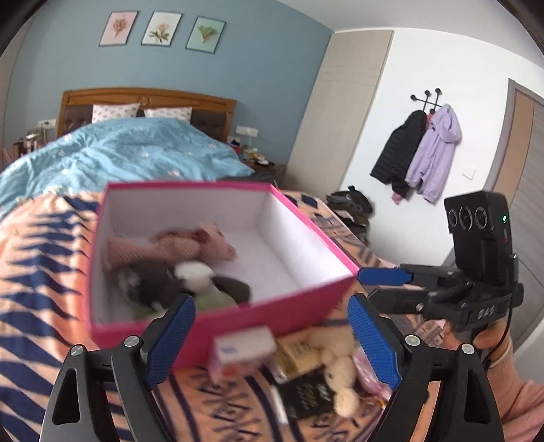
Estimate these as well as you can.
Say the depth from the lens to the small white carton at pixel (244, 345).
Around 6.2 in.
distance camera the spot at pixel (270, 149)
Approximately 97.3 in.
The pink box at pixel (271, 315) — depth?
Somewhere near 7.4 in.
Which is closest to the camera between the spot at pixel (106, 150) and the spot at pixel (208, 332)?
It looks like the spot at pixel (208, 332) is nearer.
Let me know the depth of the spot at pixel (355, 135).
The spot at pixel (355, 135) sits about 71.5 in away.
